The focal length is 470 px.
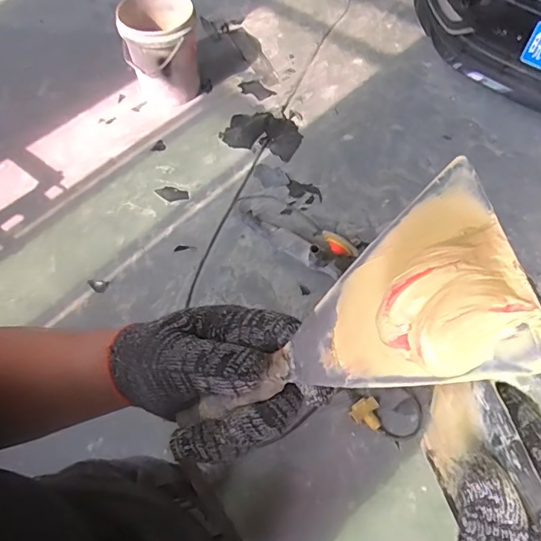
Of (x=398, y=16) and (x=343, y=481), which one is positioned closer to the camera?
(x=343, y=481)

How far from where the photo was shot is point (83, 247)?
1671 mm

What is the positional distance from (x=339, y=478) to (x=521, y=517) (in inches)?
47.55

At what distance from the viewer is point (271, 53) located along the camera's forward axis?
2203 mm

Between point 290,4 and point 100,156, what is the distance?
1.188 meters

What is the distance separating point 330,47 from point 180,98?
2.351 ft

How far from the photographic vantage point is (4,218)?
5.799 ft

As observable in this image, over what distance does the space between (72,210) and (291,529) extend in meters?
1.315

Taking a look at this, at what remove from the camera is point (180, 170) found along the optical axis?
5.965 feet

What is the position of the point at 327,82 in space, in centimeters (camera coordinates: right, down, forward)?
(24.9, -82.2, 203.3)

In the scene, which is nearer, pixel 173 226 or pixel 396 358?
pixel 396 358

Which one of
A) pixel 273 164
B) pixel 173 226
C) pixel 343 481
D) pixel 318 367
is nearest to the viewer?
pixel 318 367

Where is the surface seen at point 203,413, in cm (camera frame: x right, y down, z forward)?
(-3.7, 8.0, 26.1)

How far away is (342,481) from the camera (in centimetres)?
127.5

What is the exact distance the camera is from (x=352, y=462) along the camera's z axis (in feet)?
4.245

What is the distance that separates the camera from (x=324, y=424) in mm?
1332

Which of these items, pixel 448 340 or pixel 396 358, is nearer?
pixel 448 340

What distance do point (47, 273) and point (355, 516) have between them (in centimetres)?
118.6

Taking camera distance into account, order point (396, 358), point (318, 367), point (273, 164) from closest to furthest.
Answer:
point (396, 358) < point (318, 367) < point (273, 164)

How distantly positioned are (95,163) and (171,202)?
0.610 metres

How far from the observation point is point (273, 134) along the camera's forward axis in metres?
1.910

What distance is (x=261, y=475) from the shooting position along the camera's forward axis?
1255 millimetres

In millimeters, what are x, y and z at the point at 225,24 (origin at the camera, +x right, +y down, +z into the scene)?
(-218, -1192, 2253)
